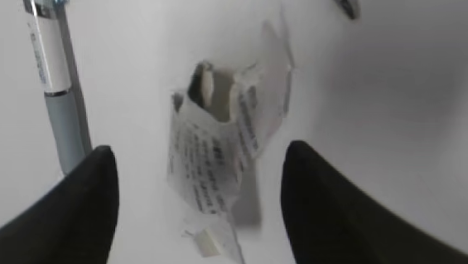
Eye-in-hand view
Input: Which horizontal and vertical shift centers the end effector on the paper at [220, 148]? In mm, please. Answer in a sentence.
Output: Lining up the fingers on the paper at [220, 148] means moving them 6 mm right and 5 mm up.
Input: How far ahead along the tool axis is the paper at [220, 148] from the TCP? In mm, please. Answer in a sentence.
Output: Ignoring sideways offset, the paper at [220, 148] is ahead of the fingertips along the gripper's pointing direction by 6 mm.
